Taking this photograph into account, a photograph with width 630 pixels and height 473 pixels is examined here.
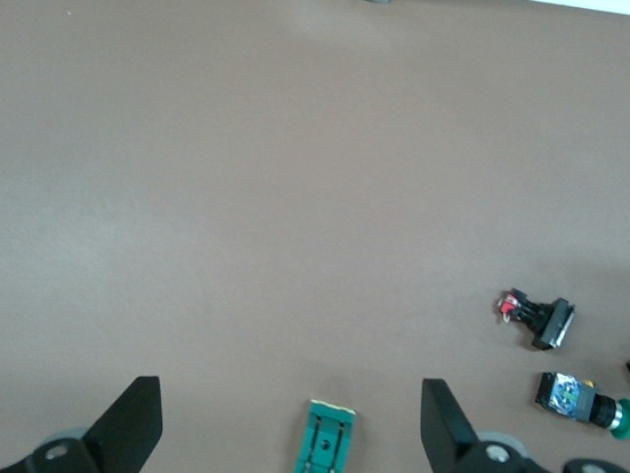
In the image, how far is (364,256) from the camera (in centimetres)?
48.1

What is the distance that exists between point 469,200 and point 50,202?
47.4 centimetres

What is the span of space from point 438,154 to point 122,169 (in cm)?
36.5

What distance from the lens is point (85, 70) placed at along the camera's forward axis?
54.1 centimetres

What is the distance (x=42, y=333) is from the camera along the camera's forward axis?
1.532 feet

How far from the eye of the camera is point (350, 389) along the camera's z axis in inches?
17.67

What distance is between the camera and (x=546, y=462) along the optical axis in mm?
429

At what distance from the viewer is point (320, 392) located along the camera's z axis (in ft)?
1.471

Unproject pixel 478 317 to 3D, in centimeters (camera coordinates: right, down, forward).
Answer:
(17.3, 8.5, 46.4)

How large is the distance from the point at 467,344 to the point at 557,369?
9.5cm

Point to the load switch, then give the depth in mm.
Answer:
(600, 406), 410 mm

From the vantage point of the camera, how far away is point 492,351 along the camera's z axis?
1.494 ft

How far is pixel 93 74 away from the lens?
1.772 feet

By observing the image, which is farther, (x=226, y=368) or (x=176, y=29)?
(x=176, y=29)

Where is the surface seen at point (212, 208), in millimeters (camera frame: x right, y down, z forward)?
(-114, -31, 497)

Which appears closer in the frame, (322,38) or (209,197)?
(209,197)

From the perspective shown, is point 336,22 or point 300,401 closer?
point 300,401

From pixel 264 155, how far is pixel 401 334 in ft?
0.820
